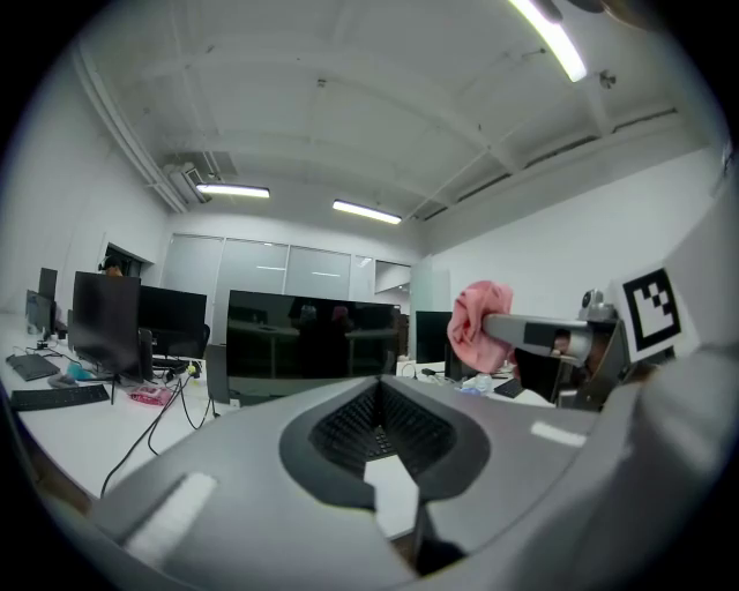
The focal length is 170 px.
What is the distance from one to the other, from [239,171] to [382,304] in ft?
12.39

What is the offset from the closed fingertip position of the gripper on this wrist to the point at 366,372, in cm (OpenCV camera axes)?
(-2.3, 23.8, 48.9)

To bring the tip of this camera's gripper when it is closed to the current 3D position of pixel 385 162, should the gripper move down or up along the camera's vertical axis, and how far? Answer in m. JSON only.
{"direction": "up", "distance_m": 2.169}

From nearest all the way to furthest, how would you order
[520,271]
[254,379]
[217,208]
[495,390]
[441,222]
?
[254,379] < [495,390] < [520,271] < [217,208] < [441,222]

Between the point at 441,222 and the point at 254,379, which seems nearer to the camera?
the point at 254,379

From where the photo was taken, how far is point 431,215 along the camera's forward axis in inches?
151.05

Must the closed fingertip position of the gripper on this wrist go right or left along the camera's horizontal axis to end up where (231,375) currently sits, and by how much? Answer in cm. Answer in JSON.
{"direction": "left", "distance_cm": 45.0}

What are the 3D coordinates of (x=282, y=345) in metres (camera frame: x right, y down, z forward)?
(-0.282, 0.171, 0.507)

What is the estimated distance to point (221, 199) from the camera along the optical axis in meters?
2.40

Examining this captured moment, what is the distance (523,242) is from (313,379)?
9.361 ft

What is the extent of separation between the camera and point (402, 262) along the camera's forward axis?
3687 mm

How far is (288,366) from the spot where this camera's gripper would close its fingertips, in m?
0.52

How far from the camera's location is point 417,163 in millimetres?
2382

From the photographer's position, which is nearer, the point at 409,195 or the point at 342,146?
the point at 342,146

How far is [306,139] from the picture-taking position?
1978mm

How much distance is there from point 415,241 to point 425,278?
1.16 meters

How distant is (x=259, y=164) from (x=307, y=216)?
130.5 cm

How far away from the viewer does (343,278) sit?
3165mm

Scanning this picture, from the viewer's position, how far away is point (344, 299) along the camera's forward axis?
313.1 centimetres

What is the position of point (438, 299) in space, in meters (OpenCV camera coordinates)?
(1.183, 0.126, 2.935)

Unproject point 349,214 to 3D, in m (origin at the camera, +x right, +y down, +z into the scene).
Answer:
(-0.437, -1.592, 3.335)

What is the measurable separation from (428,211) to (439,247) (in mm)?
960

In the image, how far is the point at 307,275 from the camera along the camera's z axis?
115.17 inches

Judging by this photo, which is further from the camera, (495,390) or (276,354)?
(495,390)

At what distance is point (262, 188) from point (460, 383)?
3080mm

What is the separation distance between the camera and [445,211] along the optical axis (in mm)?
3413

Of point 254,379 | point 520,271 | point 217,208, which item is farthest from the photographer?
point 217,208
